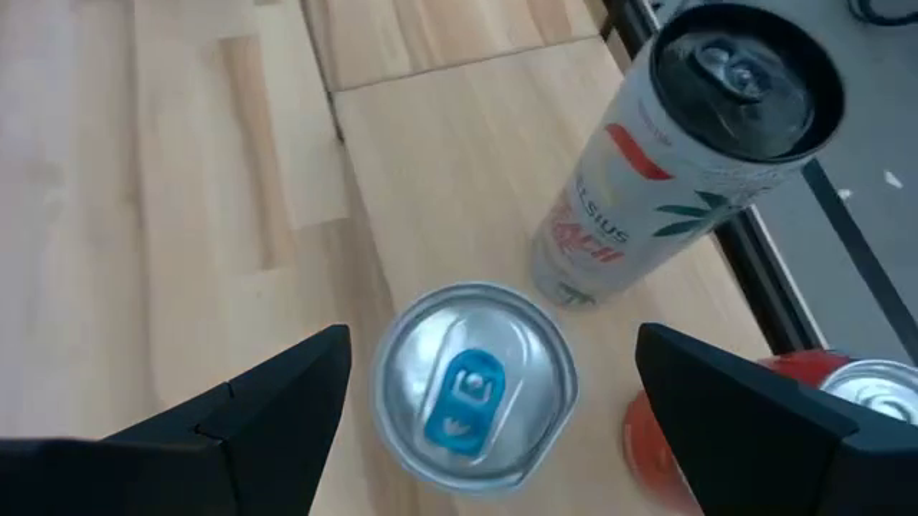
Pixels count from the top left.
### How far left or right of the fingertips is the blue-tabbed can @ <474, 390>? Reply in plain English.
Roughly 0.006 meters to the left for the blue-tabbed can @ <474, 390>.

### My hand camera: how far up or down to the blue-tabbed can @ <474, 390> from my aim? Reply in plain English.
Should be 0.016 meters down.

